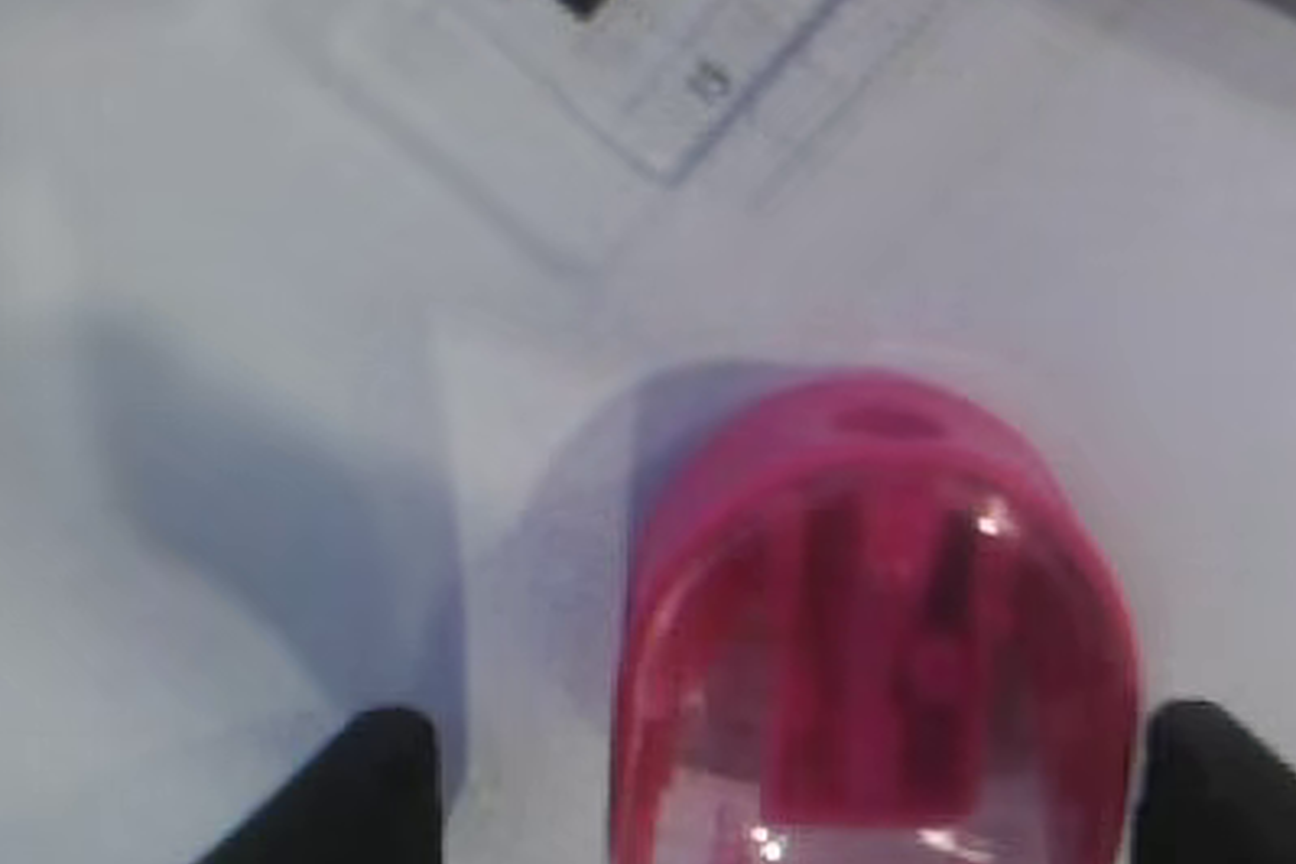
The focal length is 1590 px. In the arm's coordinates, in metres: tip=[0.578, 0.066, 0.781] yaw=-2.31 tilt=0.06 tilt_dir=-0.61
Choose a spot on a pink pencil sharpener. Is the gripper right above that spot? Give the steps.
Pink pencil sharpener: at (878, 696)
Spot straight below the gripper: (794, 819)
Offset right in the image: about 0.006 m
Offset up in the image: about 0.015 m
Image right, in the arm's axes = (cos(yaw), sin(yaw)) = (cos(-2.31), sin(-2.31)) = (-0.674, -0.739)
Image up, in the arm's axes = (-sin(yaw), cos(yaw)) = (0.739, -0.674)
Move = offset right * image right + offset up * image up = 0.006 * (-0.674, -0.739) + 0.015 * (0.739, -0.674) = (0.007, -0.015) m
Goal = tip + move = (0.578, 0.066) + (0.007, -0.015) = (0.585, 0.051) m
Length of the move = sqrt(0.007^2 + (-0.015)^2) = 0.017 m
Lined up (within 0.02 m)? 0.017 < 0.02, so yes
